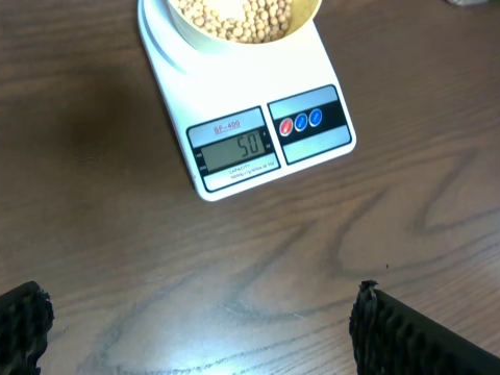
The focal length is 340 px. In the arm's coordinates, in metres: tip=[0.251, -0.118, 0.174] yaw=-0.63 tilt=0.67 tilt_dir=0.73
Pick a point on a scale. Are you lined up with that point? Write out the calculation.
Scale: at (255, 100)
Where the gripper would land if it went straight down: (167, 273)
Offset right in the image: about 0.068 m
Offset up in the image: about 0.141 m
Image right, in the arm's axes = (cos(yaw), sin(yaw)) = (cos(-0.63), sin(-0.63)) = (0.808, -0.589)
Image up, in the arm's axes = (-sin(yaw), cos(yaw)) = (0.589, 0.808)
Move = offset right * image right + offset up * image up = 0.068 * (0.808, -0.589) + 0.141 * (0.589, 0.808) = (0.138, 0.074) m
Target = tip + move = (0.251, -0.118) + (0.138, 0.074) = (0.389, -0.044) m
Distance to move = sqrt(0.138^2 + 0.074^2) = 0.157 m
Lined up (within 0.02 m)? 0.157 >= 0.02, so no
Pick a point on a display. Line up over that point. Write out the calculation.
Display: at (236, 149)
Where the gripper would land if it went straight down: (167, 273)
Offset right in the image: about 0.052 m
Offset up in the image: about 0.100 m
Image right, in the arm's axes = (cos(yaw), sin(yaw)) = (cos(-0.63), sin(-0.63)) = (0.808, -0.589)
Image up, in the arm's axes = (-sin(yaw), cos(yaw)) = (0.589, 0.808)
Move = offset right * image right + offset up * image up = 0.052 * (0.808, -0.589) + 0.100 * (0.589, 0.808) = (0.101, 0.050) m
Target = tip + move = (0.251, -0.118) + (0.101, 0.050) = (0.352, -0.068) m
Distance to move = sqrt(0.101^2 + 0.050^2) = 0.113 m
Lined up to begin with (within 0.02 m)? 0.113 >= 0.02, so no
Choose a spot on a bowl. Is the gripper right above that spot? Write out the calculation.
Bowl: at (210, 45)
Where the gripper would land if it went straight down: (167, 273)
Offset right in the image: about 0.021 m
Offset up in the image: about 0.158 m
Image right, in the arm's axes = (cos(yaw), sin(yaw)) = (cos(-0.63), sin(-0.63)) = (0.808, -0.589)
Image up, in the arm's axes = (-sin(yaw), cos(yaw)) = (0.589, 0.808)
Move = offset right * image right + offset up * image up = 0.021 * (0.808, -0.589) + 0.158 * (0.589, 0.808) = (0.110, 0.115) m
Target = tip + move = (0.251, -0.118) + (0.110, 0.115) = (0.361, -0.003) m
Distance to move = sqrt(0.110^2 + 0.115^2) = 0.159 m
Lined up (within 0.02 m)? 0.159 >= 0.02, so no
